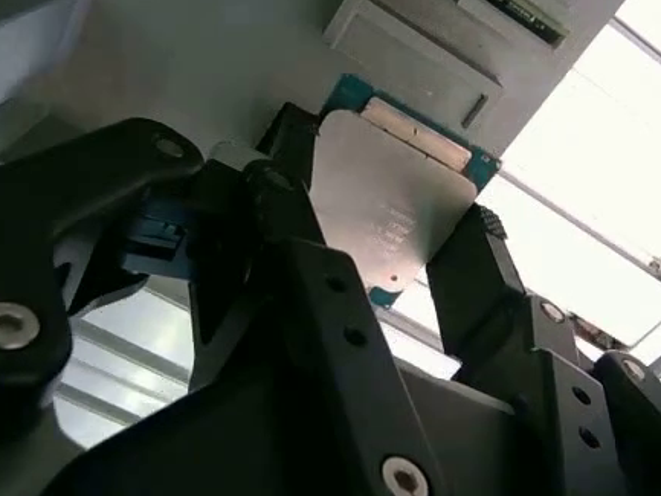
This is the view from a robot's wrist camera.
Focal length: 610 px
> Compute the norm of the vector from the cpu near 393,197 to the spot at 594,96. In millimetres, please. Leave out the unit.
99
> What's the distance to the cpu near 393,197 from the camera position, in millimetres? Leave out the unit.
150
> How far back from the lens is the spot at 6,425, in millimetres? Leave out the unit.
63
> What's the z-distance of the spot at 594,96 from the camera, in millimetres? Leave out the unit.
201
> Taking 100 millimetres as the threshold, is the spot at 325,70 beyond it from the camera?
Yes.
> the spot at 345,63 further than 500 millimetres from cam
No.
> distance from camera to the spot at 238,96, in millimetres? Leave out the unit.
199
